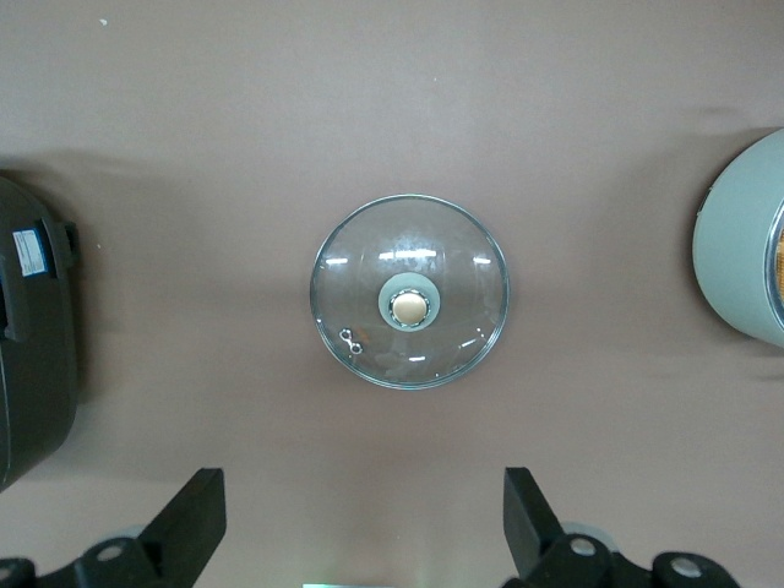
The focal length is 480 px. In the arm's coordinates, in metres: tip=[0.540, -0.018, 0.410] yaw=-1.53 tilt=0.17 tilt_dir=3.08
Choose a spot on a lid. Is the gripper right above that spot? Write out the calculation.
Lid: at (409, 282)
Spot straight below the gripper: (392, 263)
Gap right in the image ≈ 0.020 m
Gap up in the image ≈ -0.017 m
Image right, in the arm's axes = (cos(yaw), sin(yaw)) = (cos(-1.53), sin(-1.53)) = (0.041, -0.999)
Image up, in the arm's axes = (-sin(yaw), cos(yaw)) = (0.999, 0.041)
Move = gap right * image right + gap up * image up = 0.020 * (0.041, -0.999) + (-0.017) * (0.999, 0.041) = (-0.016, -0.021) m
New position = tip + move = (0.540, -0.018) + (-0.016, -0.021) = (0.524, -0.039) m
Distance to move = sqrt((-0.016)^2 + (-0.021)^2) = 0.026 m
Lined up (within 0.02 m)? 0.026 >= 0.02, so no
